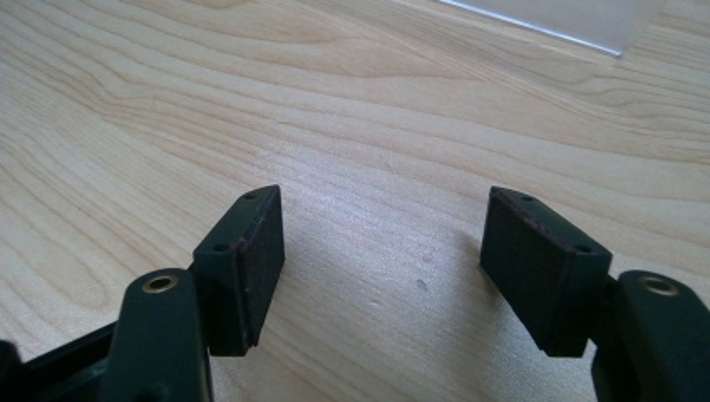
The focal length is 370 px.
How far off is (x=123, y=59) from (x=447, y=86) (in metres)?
0.132

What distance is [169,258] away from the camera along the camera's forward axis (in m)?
0.107

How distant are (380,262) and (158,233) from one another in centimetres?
6.8

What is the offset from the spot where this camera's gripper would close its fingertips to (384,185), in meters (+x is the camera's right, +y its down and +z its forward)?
(0.001, -0.012, 0.007)

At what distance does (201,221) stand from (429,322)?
0.243ft

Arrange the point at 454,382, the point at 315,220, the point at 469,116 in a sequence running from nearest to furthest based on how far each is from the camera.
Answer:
the point at 454,382
the point at 315,220
the point at 469,116

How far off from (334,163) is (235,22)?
0.088 m

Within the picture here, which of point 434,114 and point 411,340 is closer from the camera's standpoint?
point 411,340

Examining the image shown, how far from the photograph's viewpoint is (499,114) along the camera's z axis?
134 mm

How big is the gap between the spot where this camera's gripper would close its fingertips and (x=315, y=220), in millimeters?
21

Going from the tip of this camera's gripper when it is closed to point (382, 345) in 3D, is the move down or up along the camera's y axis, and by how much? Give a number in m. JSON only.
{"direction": "down", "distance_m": 0.032}

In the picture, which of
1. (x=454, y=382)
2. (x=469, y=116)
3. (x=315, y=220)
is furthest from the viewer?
(x=469, y=116)

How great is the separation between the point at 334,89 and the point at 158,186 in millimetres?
72

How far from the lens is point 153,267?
10.6 cm

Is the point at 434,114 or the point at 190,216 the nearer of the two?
the point at 190,216

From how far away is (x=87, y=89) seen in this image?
0.140 meters

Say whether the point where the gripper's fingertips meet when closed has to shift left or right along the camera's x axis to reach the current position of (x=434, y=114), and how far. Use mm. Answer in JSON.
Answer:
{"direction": "right", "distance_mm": 21}

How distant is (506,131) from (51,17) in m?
0.201

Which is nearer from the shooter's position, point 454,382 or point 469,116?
point 454,382

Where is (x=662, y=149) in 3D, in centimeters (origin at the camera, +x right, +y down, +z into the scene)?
(10.8, -1.8, 12.7)

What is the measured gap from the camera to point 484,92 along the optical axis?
0.458 ft

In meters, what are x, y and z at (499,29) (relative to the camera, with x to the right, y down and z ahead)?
(0.064, -0.075, 0.158)

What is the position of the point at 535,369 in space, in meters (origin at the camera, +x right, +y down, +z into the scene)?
(0.046, 0.043, 0.093)

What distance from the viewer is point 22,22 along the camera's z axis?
0.160 m

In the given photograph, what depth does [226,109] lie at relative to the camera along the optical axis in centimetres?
13.5

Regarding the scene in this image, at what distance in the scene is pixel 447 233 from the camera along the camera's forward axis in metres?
0.111

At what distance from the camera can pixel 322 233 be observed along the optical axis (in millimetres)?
111
